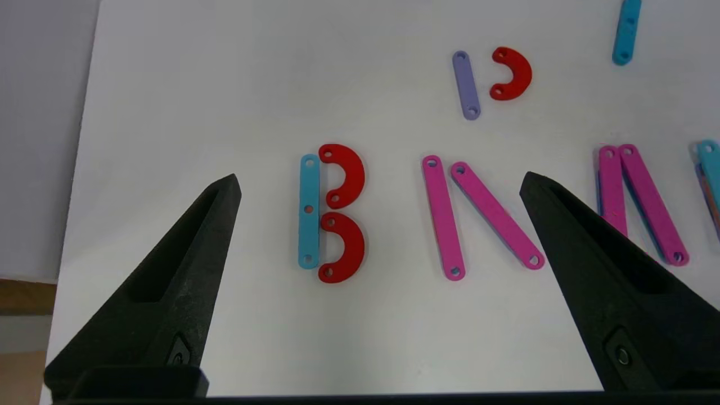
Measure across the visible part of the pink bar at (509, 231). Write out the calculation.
Physical size: about 13.1 cm
Edges: (454, 165), (539, 267)
Apparent size = sqrt((539 - 454)^2 + (267 - 165)^2) = 133 px
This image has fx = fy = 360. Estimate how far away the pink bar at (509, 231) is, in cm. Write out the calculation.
Distance from the camera = focal length * physical size / apparent size = 360 * 13.1 / 133 = 35.5 cm
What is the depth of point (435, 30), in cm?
44.9
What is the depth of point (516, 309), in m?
0.344
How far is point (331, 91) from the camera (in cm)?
42.9
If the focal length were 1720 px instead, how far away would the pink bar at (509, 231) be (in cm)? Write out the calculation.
Distance from the camera = focal length * physical size / apparent size = 1720 * 13.1 / 133 = 169.4 cm
